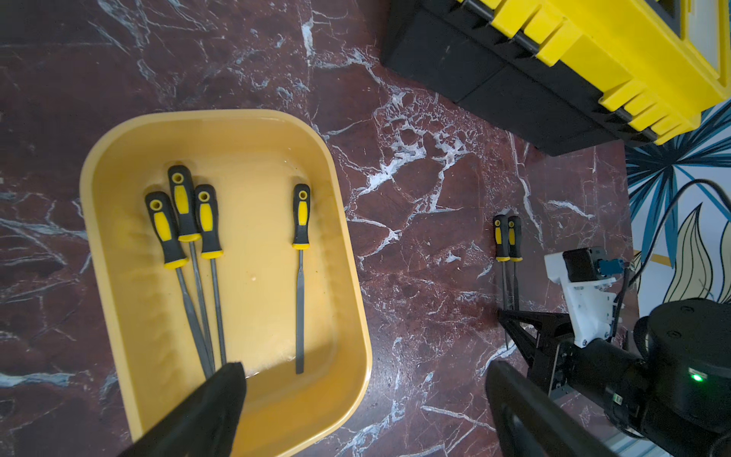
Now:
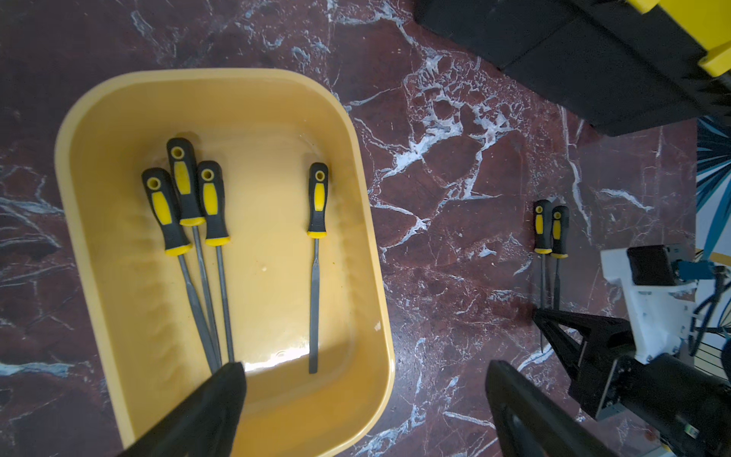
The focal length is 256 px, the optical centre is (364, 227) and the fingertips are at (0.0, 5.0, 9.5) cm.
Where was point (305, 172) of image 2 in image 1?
[290, 192]
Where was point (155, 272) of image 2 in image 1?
[154, 284]
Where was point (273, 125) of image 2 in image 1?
[261, 153]
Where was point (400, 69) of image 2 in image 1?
[370, 104]
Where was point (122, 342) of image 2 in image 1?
[130, 343]
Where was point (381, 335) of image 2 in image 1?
[360, 336]
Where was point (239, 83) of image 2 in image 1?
[234, 121]
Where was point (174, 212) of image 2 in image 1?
[174, 230]
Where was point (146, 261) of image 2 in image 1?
[146, 273]
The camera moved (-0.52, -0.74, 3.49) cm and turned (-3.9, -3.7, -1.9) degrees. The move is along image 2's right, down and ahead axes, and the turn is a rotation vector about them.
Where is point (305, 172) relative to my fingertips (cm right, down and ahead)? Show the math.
In image 1: (290, 192)
Lens distortion: small
Corrected for the turn = (290, 192) rotated by (3.9, 3.7, 1.9) degrees = (308, 173)
Shift in x = 308 - 305 = 3 px, too small to triangulate
Depth by eye ≈ 23.0 cm
Right of the camera ≈ -5.3 cm
Down from the camera ≈ -4.6 cm
Offset = (right, down, depth) - fingertips = (-5.3, -4.6, 23.0) - (0.0, 5.0, 9.5) = (-5.3, -9.6, 13.5) cm
Is that point where the fingertips would close? no
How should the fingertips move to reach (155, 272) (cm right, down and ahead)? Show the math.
In image 1: (154, 284)
Lens distortion: small
Corrected for the turn = (154, 284) rotated by (3.9, 3.7, 1.9) degrees = (181, 257)
Shift in x = 181 - 155 = 26 px
Pixels from centre = 181 - 364 = -183 px
Depth = (focal length · move right - pixels from centre · move ahead) / shift = (256 · (-0.52) - (-183) · 3.49) / 26 = (-133.12 - (-638.67)) / 26 = 505.55 / 26 = 19.4 cm
Right of the camera ≈ -15.9 cm
Down from the camera ≈ 3.2 cm
Offset = (right, down, depth) - fingertips = (-15.9, 3.2, 19.4) - (0.0, 5.0, 9.5) = (-15.9, -1.8, 9.9) cm
Is that point where the fingertips would close? no
